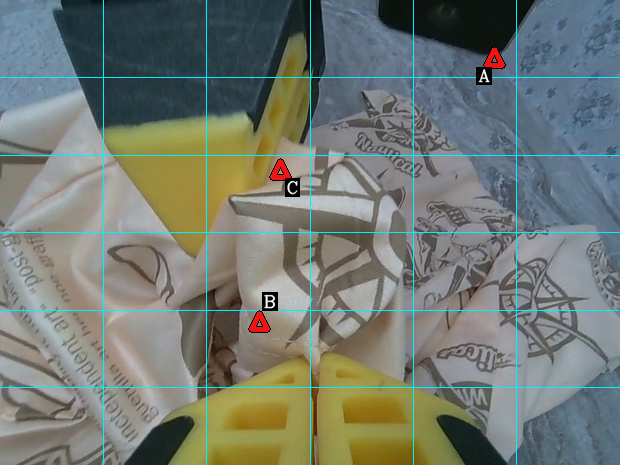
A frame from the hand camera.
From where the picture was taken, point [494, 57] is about 57.6cm away.
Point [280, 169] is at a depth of 9.9cm.
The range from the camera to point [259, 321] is 8.8cm.
